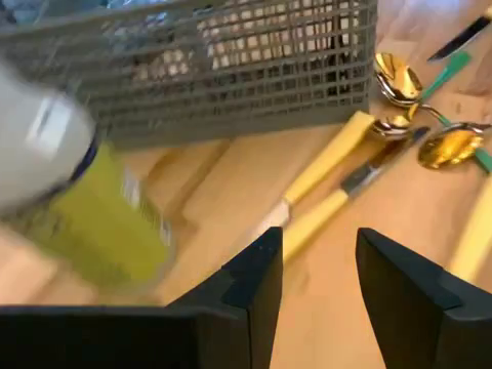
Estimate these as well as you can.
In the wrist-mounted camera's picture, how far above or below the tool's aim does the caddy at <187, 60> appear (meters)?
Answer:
up 0.061 metres
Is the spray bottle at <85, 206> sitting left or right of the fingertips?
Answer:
left
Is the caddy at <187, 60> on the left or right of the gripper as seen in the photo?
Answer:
left
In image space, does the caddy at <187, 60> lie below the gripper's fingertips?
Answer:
no
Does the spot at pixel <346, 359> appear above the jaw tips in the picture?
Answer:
no
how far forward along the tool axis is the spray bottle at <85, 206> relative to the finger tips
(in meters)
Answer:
0.060 metres
